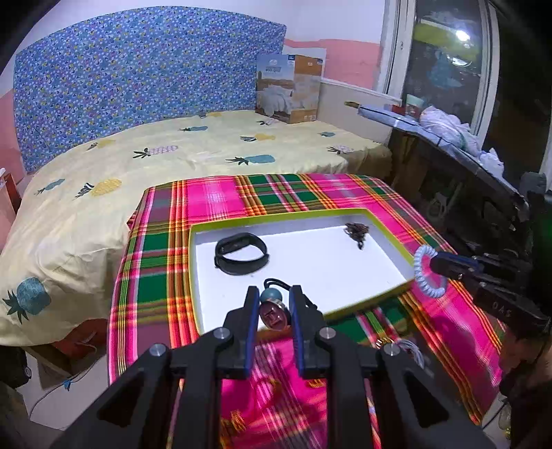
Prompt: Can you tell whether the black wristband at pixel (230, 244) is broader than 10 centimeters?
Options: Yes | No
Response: No

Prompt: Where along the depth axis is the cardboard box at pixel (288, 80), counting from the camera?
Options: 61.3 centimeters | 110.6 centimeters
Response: 110.6 centimeters

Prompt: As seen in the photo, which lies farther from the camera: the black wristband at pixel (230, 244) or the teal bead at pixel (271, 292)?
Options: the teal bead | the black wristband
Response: the black wristband

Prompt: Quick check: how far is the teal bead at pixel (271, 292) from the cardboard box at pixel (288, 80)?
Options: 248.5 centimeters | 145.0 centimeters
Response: 145.0 centimeters

